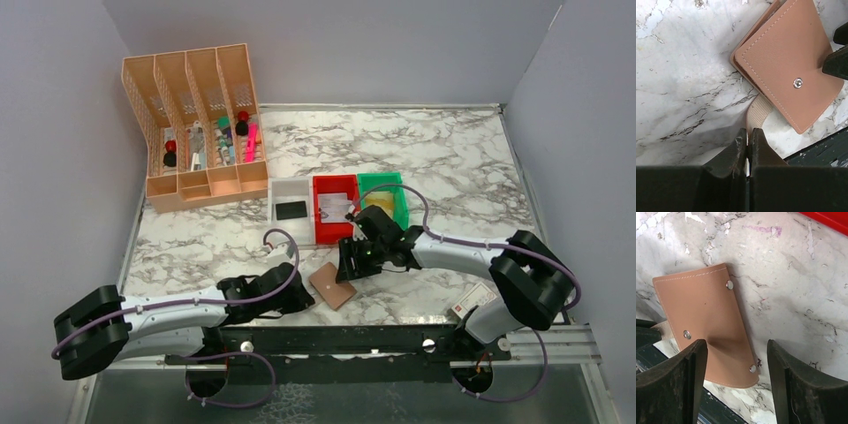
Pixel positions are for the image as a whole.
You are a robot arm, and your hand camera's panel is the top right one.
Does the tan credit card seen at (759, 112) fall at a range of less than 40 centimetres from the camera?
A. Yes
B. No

A

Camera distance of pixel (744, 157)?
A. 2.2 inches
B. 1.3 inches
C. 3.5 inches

C

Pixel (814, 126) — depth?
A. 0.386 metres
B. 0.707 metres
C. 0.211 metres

C

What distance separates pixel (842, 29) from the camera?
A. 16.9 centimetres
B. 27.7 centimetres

A

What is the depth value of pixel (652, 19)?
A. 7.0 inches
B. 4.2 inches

B

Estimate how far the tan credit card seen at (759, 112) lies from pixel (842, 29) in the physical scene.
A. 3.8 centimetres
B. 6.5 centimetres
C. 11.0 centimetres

C

